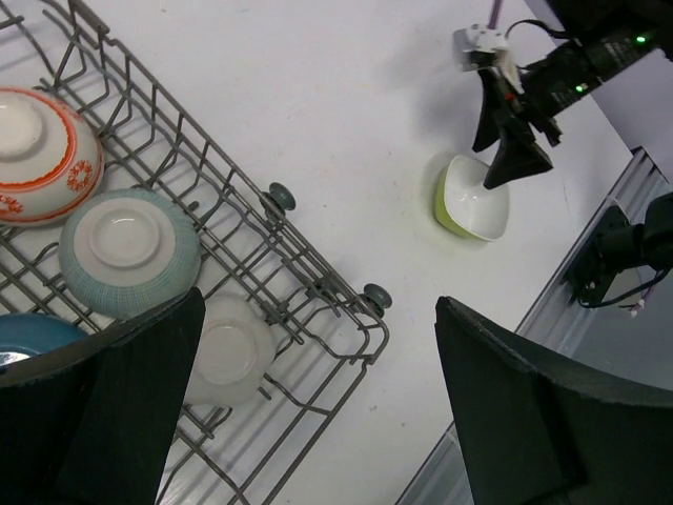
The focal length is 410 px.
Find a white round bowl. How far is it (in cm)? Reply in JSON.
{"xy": [49, 147], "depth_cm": 30.2}
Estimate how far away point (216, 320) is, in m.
0.338
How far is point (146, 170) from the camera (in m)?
0.388
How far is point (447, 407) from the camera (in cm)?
46.8
